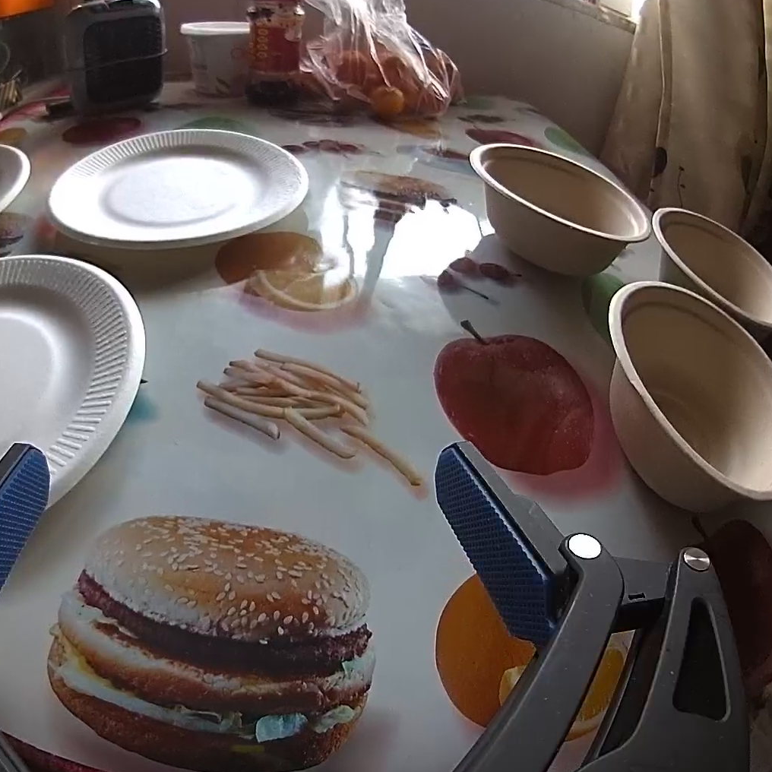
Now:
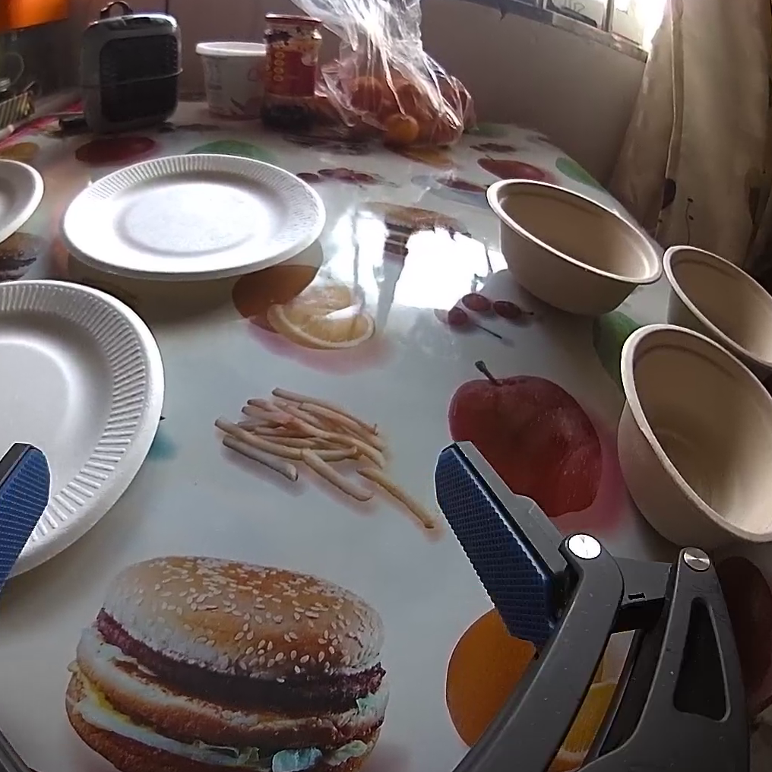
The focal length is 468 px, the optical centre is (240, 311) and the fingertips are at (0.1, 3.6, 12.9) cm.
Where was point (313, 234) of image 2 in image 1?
[295, 201]
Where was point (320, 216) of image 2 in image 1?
[303, 183]
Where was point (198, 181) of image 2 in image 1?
[182, 155]
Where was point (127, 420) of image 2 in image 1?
[108, 383]
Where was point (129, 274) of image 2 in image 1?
[113, 245]
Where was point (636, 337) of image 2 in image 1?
[624, 293]
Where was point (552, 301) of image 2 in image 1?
[539, 262]
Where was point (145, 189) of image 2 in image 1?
[130, 165]
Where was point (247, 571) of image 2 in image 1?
[228, 529]
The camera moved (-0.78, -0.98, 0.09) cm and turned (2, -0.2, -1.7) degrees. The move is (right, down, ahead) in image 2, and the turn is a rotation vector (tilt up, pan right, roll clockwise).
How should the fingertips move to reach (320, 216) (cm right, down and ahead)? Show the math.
Same point in image 1: (303, 183)
Lens distortion: too large to triangulate
Depth ≈ 29.6 cm
Right of the camera ≈ 5.2 cm
Down from the camera ≈ -6.2 cm
From the fingertips = (right, down, depth) - fingertips = (5.2, -6.2, 29.6) - (0.1, 3.6, 12.9) = (5.1, -9.8, 16.7) cm
If I closed now, would that point be between the fingertips? no
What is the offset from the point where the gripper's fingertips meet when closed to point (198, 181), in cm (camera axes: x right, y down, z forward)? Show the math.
Same point in image 1: (182, 155)
Lens distortion: too large to triangulate
Depth ≈ 35.2 cm
Right of the camera ≈ -3.2 cm
Down from the camera ≈ -10.1 cm
From the fingertips = (right, down, depth) - fingertips = (-3.2, -10.1, 35.2) - (0.1, 3.6, 12.9) = (-3.3, -13.7, 22.3) cm
If I closed now, would that point be between the fingertips? no
